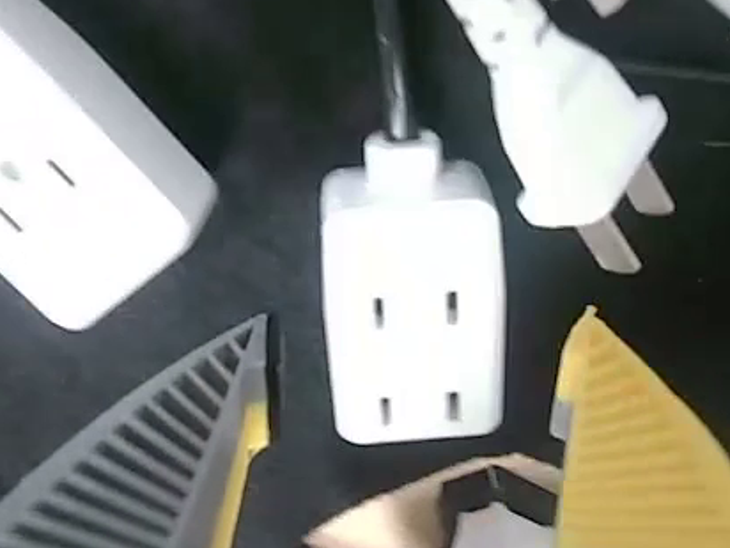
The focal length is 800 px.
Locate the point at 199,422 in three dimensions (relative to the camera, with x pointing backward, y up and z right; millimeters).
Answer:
(-105, -19, -21)

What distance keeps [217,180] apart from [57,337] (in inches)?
1.90

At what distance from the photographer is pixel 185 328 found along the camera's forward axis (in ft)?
0.519

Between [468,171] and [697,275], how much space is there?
55 millimetres

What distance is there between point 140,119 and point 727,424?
140mm

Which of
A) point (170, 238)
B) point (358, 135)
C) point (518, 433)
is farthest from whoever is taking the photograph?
point (518, 433)

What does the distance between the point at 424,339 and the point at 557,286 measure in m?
0.035

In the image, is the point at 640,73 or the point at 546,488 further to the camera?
the point at 546,488

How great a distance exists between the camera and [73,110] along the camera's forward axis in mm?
108

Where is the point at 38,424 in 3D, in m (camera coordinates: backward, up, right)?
(-0.170, -0.032, -0.069)

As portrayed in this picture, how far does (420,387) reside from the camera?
0.470 feet

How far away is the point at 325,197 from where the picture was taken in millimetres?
136

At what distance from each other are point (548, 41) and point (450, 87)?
0.075 ft

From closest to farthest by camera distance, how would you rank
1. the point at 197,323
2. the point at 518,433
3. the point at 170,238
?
1. the point at 170,238
2. the point at 197,323
3. the point at 518,433

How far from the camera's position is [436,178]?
0.427 ft

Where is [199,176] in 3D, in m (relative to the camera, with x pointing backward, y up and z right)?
(-0.123, 0.015, -0.026)

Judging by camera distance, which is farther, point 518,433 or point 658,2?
point 518,433

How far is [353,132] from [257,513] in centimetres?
9.8

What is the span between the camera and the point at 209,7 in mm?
123

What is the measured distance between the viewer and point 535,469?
0.608 ft

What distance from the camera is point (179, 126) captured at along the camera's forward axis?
0.134 metres

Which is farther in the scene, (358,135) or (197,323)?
(197,323)

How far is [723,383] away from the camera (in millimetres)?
176
